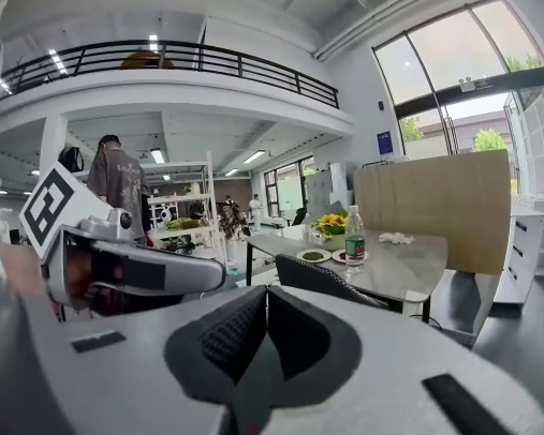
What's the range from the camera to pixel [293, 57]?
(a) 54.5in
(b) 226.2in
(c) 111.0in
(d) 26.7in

c

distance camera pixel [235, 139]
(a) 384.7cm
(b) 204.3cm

a

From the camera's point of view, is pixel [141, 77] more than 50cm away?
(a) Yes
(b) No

a

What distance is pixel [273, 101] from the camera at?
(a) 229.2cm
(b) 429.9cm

a

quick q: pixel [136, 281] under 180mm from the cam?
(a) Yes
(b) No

a

